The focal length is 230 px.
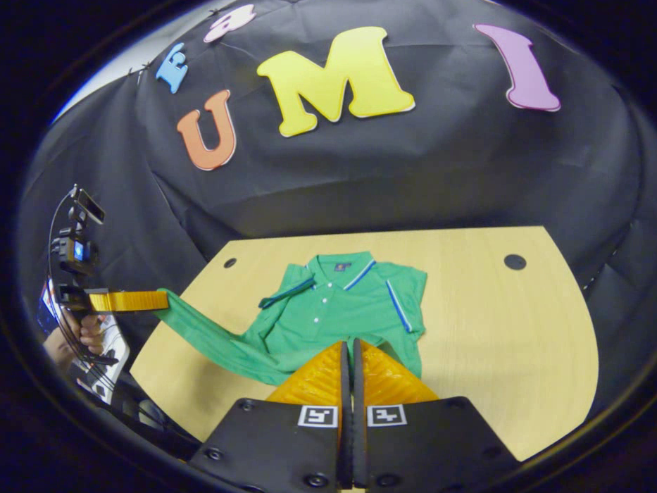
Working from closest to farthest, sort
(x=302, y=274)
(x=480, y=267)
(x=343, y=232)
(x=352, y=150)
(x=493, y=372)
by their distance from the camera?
1. (x=493, y=372)
2. (x=480, y=267)
3. (x=352, y=150)
4. (x=302, y=274)
5. (x=343, y=232)

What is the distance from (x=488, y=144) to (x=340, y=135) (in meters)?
0.342

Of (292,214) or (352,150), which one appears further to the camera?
(292,214)

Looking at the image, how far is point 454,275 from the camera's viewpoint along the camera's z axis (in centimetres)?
40.9

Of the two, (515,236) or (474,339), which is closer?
(474,339)

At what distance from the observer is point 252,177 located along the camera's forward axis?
2.136 feet

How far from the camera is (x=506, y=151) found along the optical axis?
0.337m

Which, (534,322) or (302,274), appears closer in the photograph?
(534,322)

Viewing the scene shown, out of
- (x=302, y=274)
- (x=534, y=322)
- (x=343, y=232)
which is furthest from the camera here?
(x=343, y=232)

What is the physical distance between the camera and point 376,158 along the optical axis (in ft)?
1.593

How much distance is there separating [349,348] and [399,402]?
0.061 m

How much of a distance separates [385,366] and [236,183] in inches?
29.36

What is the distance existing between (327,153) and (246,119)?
279mm

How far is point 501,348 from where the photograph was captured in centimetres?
23.7

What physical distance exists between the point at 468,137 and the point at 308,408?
1.770ft

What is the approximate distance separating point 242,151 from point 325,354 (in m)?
0.679

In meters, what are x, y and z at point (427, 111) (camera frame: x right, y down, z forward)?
(0.199, -0.326, 0.362)

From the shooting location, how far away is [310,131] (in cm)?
49.6

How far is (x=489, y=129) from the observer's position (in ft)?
1.067

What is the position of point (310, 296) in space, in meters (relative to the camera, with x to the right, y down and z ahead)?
(-0.041, 0.123, 0.486)

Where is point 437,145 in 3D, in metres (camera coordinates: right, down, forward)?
(0.231, -0.253, 0.405)

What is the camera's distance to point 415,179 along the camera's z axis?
1.589 feet

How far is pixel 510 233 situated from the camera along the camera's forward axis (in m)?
0.440
